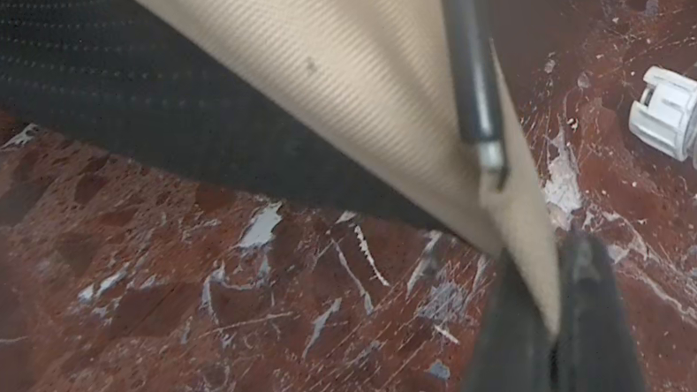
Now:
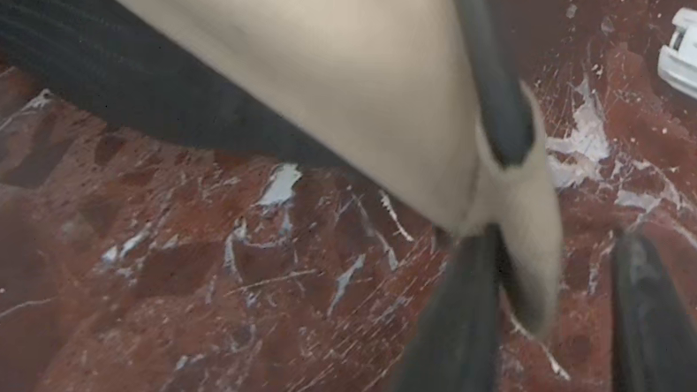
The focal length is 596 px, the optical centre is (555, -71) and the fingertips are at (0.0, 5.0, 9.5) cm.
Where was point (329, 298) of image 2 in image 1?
[305, 341]
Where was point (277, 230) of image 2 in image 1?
[255, 273]
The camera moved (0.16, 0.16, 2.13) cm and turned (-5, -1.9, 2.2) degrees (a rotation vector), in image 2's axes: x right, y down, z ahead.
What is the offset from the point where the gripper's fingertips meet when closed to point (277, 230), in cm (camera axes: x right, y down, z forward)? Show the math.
Same point in image 1: (255, 273)
Lens distortion: small, but non-square pixels can throw off triangulation
Depth: about 25.2 cm
Right of the camera: about -11.8 cm
Down from the camera: about 12.0 cm
Offset = (right, down, depth) - fingertips = (-11.8, 12.0, 25.2) - (0.0, 5.0, 9.5) = (-11.8, 7.0, 15.7) cm
Would the fingertips close on that exact spot? no
